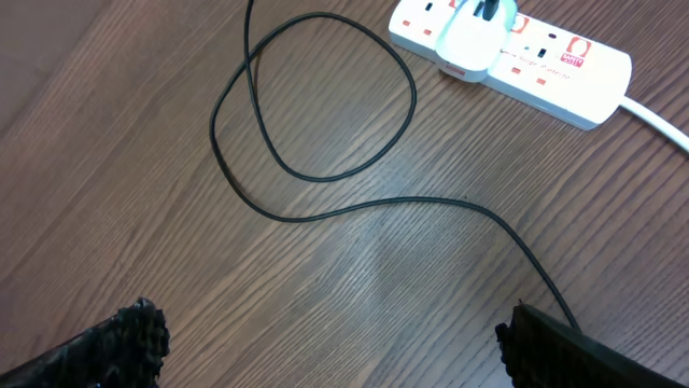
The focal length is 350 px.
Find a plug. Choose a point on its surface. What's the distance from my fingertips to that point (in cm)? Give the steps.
Where the fingertips would meet: pixel (340, 320), depth ~ 9.5 cm
Plug: pixel (472, 41), depth ~ 28.7 cm
Ahead = object depth - fingertip depth = 28.7 - 9.5 = 19.2 cm
Right of the fingertips ~ 10.8 cm
Down from the fingertips ~ -15.9 cm
Total distance = sqrt(ahead**2 + right**2 + down**2) = sqrt(19.2**2 + 10.8**2 + (-15.9)**2) = 27.2 cm
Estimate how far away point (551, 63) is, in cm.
29.7
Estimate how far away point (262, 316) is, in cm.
35.7
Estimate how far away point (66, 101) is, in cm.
45.2
